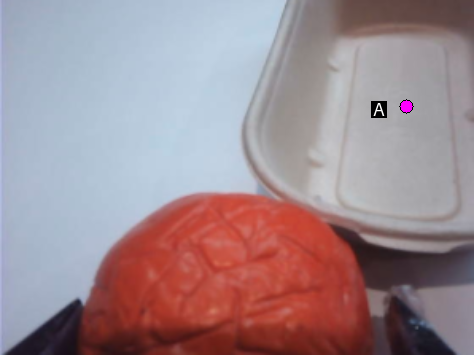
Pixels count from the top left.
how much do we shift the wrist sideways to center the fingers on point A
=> 7.3 cm to the right or so.
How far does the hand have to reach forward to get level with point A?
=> About 11.9 cm along the axis.
